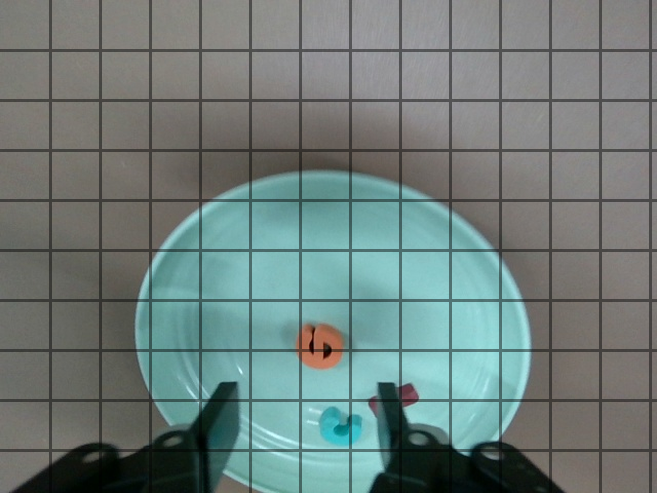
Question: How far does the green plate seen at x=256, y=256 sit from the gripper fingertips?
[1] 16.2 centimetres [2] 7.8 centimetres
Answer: [2] 7.8 centimetres

